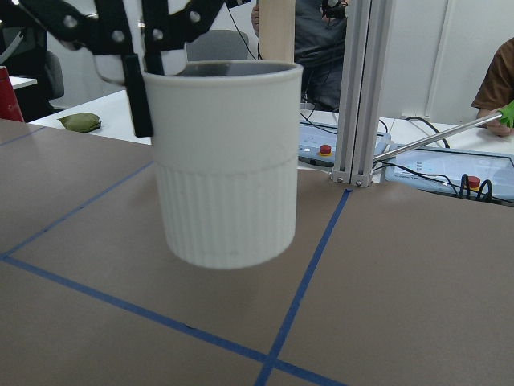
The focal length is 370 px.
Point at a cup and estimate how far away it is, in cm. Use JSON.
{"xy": [226, 114], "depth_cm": 19.9}
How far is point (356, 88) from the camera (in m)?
0.573
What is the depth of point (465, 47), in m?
2.108
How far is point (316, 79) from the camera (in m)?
1.575
